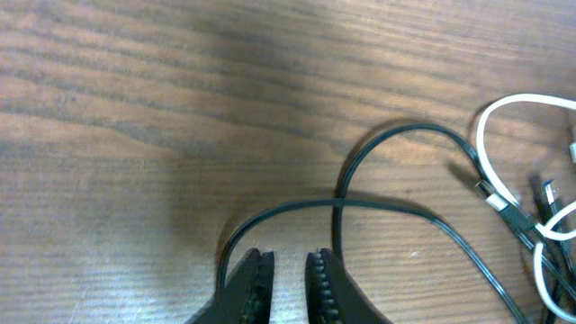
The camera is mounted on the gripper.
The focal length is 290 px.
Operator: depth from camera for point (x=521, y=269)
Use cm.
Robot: 18.4
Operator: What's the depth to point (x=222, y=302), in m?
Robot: 0.061
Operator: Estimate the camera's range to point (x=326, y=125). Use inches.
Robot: 6.6
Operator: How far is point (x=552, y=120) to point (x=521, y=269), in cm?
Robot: 11.1
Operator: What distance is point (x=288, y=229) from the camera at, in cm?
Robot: 15.2
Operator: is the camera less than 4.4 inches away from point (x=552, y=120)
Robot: no
